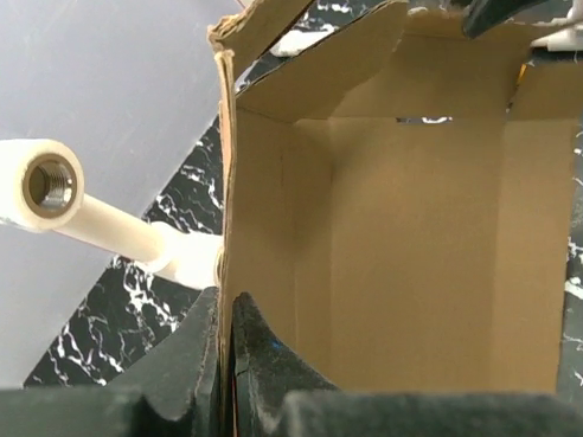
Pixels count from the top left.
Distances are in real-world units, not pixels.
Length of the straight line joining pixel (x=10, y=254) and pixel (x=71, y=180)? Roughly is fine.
Looks like 53 centimeters.
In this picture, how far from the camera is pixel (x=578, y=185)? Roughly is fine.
55 centimeters.
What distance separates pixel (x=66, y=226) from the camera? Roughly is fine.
Maybe 25 centimeters.
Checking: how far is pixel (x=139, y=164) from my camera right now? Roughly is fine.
Roughly 73 centimeters.
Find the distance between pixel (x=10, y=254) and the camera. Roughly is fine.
About 65 centimeters.
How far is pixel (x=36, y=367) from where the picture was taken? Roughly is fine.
That's 77 centimeters.
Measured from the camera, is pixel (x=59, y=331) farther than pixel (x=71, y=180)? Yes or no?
Yes
